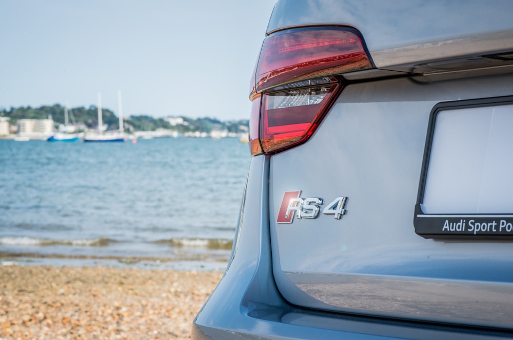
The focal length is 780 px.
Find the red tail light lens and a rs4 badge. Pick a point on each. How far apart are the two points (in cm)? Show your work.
Red tail light lens: pixel (299, 83), depth ≈ 181.3 cm
Rs4 badge: pixel (308, 207), depth ≈ 181.2 cm
Gap across the image ≈ 28.9 cm
Depth gap = 181.3 - 181.2 = 0.1 cm
Straight-line distance = √(gap across the image² + depth gap²) = √(28.9² + 0.1²) = 28.9 cm
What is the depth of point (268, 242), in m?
1.816
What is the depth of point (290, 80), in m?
1.813
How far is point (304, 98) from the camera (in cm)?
181.5
